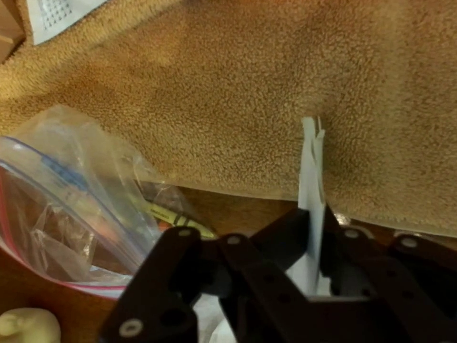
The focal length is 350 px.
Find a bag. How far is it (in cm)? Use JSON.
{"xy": [63, 203], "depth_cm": 17.5}
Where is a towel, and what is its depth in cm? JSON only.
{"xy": [199, 75], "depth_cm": 21.5}
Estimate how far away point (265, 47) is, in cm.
20.6
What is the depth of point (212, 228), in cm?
23.9
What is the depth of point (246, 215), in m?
0.23
